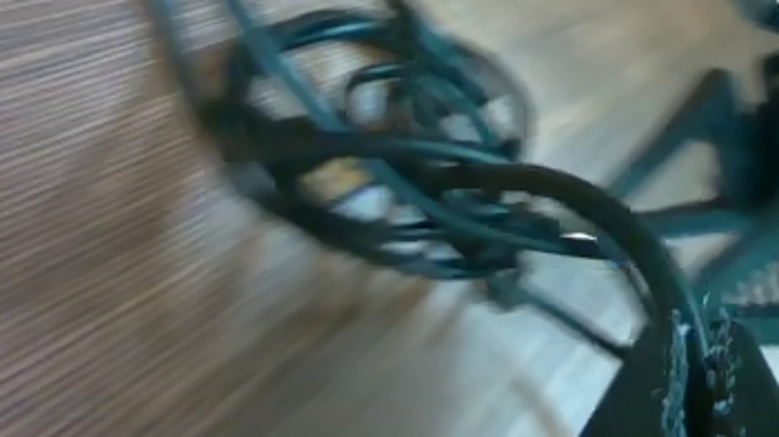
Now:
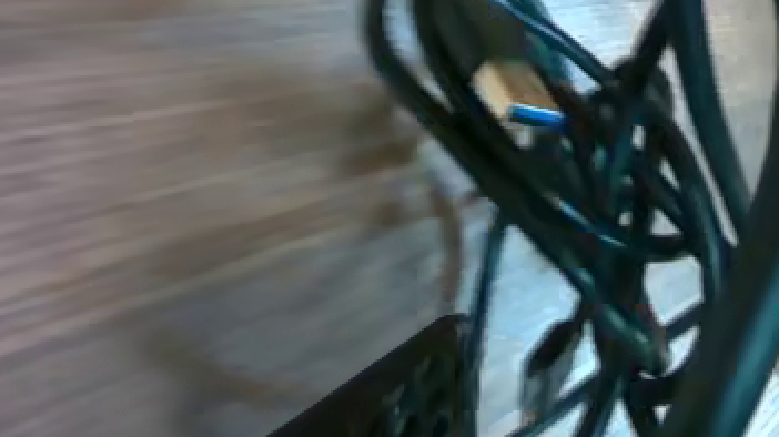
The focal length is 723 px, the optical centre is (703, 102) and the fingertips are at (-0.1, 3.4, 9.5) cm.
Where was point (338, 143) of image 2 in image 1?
[304, 279]
